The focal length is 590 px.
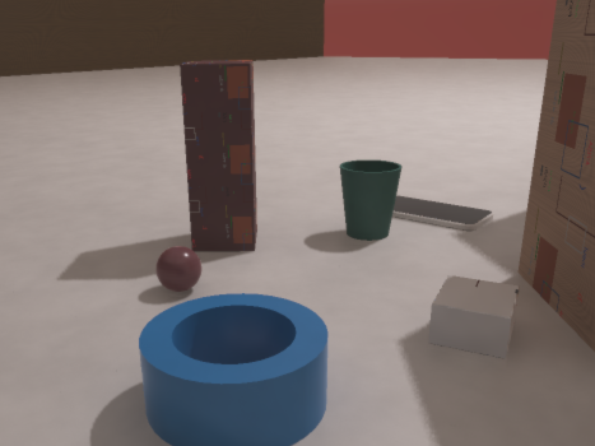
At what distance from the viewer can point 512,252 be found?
628 mm

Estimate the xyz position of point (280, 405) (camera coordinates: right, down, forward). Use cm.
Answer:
(-0.9, 9.9, 31.5)

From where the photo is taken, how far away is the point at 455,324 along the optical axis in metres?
0.428

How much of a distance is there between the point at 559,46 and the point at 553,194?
0.388 feet

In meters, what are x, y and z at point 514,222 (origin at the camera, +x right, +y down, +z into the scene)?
(0.261, 0.000, 0.729)

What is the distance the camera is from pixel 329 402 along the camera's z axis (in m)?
0.368

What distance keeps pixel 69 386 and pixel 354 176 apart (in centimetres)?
37.1

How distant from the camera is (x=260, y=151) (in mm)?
1188

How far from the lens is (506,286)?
0.462 meters

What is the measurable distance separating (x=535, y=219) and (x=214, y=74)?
0.326 metres

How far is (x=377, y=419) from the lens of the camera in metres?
0.352

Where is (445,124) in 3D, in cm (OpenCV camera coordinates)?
(36.8, -24.6, 151.3)

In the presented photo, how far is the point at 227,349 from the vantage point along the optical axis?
40.1 centimetres

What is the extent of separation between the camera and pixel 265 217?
0.752m

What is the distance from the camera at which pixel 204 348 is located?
0.393 meters
